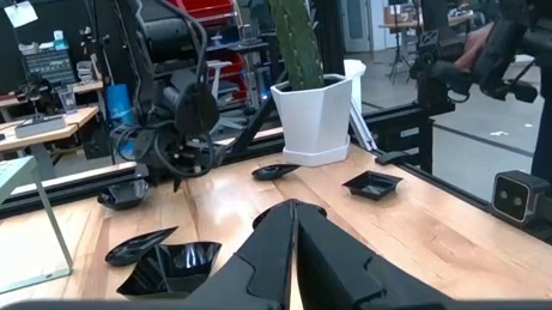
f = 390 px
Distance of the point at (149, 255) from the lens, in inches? About 15.8 inches
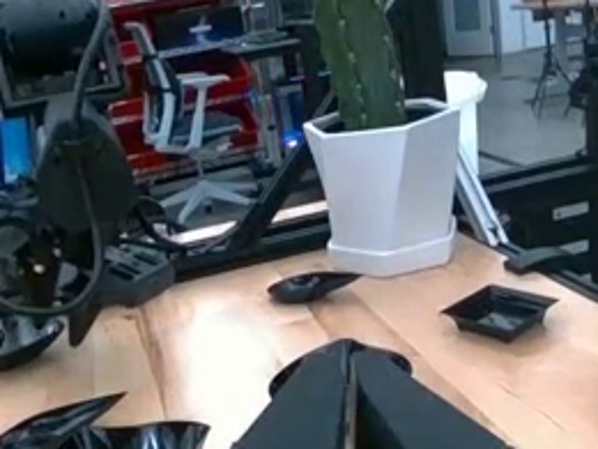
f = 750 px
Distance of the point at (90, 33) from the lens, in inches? About 19.7 inches
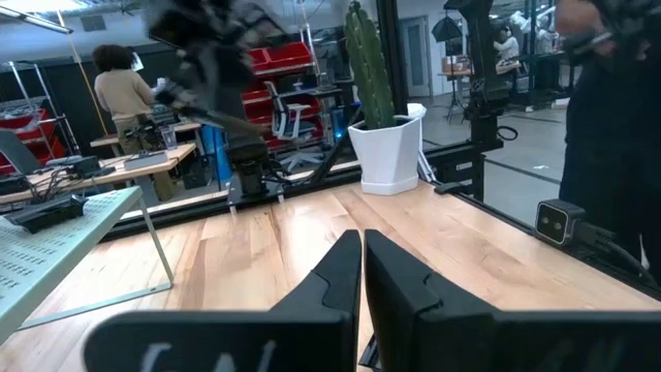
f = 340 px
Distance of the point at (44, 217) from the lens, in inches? About 12.9 inches
